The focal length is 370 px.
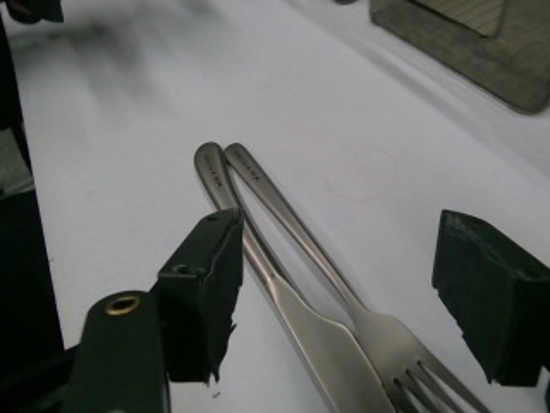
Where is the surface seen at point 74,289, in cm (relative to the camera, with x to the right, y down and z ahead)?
(-10.2, 4.3, 19.9)

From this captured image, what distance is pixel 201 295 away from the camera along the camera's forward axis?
2.69 inches

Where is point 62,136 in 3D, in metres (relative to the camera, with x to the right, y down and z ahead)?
(-0.153, -0.050, 0.280)

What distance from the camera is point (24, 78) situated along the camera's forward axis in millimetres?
342

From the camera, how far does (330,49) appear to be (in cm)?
27.1

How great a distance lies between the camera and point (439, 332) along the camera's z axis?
0.146 meters

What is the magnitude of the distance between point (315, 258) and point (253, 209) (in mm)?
47

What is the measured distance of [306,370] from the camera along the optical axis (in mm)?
150

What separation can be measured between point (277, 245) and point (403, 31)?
0.178 metres

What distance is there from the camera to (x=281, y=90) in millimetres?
256

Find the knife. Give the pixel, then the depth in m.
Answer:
[325, 353], 0.151 m

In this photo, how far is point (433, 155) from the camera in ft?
0.644

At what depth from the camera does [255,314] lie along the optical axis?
0.169 m

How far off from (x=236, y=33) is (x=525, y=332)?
30.6 cm

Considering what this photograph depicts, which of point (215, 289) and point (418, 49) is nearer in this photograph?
point (215, 289)

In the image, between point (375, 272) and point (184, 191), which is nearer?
point (375, 272)

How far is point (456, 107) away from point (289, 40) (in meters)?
0.141

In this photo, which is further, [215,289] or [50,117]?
[50,117]
